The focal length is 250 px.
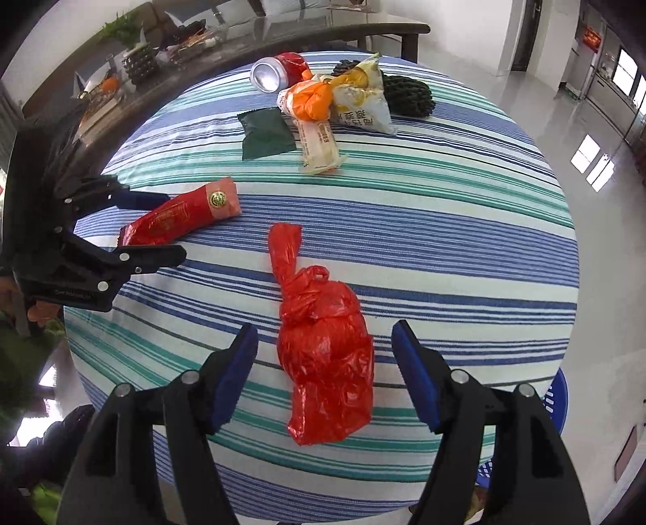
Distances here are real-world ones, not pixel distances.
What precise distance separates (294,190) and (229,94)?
0.885 feet

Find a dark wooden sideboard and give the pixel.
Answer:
[242,45]

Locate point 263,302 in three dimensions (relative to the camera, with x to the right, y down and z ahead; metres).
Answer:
(-0.037, 0.022, 0.156)

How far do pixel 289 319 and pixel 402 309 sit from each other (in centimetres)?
7.1

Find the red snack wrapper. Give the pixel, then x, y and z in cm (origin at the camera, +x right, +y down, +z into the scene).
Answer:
(182, 218), at (-10.8, -3.9, 17.0)

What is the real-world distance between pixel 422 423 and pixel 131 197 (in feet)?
0.914

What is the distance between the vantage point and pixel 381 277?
0.514 feet

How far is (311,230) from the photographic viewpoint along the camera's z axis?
176mm

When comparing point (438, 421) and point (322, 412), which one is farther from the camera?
point (322, 412)

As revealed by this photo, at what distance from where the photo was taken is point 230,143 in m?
0.238

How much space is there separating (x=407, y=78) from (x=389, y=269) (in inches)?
8.38

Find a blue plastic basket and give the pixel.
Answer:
(559, 396)

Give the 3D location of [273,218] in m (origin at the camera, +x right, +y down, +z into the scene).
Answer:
(-0.036, -0.038, 0.185)

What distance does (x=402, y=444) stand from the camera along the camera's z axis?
11.0 centimetres

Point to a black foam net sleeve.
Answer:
(408, 97)

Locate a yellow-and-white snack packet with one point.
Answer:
(359, 101)

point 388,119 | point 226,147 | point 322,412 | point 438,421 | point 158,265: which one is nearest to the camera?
point 438,421

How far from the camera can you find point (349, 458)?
0.110 metres

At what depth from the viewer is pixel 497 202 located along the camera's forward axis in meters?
0.176

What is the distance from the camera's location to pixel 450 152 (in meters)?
0.205

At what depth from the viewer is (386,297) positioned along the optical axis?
151mm

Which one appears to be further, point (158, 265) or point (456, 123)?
point (456, 123)
